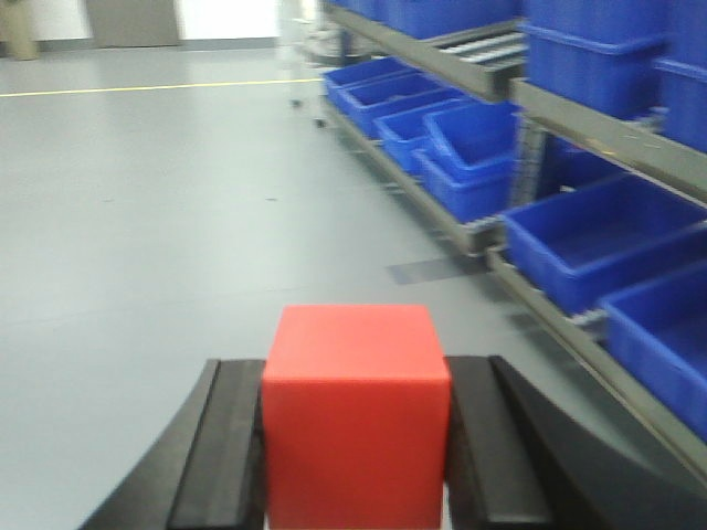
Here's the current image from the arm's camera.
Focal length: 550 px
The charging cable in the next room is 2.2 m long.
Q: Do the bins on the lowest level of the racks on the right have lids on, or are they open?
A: They are open at the top.
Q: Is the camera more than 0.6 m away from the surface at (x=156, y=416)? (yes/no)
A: yes
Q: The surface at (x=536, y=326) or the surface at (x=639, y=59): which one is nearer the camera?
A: the surface at (x=639, y=59)
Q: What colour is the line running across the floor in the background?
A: The line on the floor is yellow.
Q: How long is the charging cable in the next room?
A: 2.2 m long
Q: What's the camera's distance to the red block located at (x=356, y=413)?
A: about 0.10 m
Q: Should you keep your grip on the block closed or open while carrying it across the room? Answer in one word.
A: Closed
